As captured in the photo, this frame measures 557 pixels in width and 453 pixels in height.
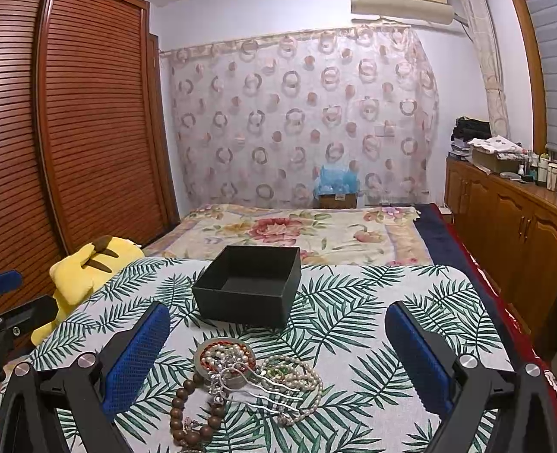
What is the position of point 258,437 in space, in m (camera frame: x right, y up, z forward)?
(-0.018, -0.198, 0.192)

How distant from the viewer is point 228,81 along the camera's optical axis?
2.022 m

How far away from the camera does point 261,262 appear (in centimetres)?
44.0

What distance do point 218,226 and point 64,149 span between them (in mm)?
888

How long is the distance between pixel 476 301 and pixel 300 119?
2.027 meters

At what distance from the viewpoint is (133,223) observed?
1208mm

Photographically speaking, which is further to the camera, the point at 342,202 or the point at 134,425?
the point at 342,202

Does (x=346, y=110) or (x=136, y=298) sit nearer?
(x=136, y=298)

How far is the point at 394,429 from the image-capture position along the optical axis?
7.03 inches

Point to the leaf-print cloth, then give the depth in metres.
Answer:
(365, 415), 0.202 metres

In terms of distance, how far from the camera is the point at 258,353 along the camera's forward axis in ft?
0.978

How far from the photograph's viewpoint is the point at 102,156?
0.967 metres

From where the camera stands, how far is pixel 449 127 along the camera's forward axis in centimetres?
182.2

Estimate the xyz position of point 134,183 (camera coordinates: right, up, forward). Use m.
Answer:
(-0.734, 0.225, 1.210)

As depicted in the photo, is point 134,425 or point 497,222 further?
point 497,222

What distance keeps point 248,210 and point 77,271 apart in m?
1.117

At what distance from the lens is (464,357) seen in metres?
0.061

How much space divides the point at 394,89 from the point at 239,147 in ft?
4.628
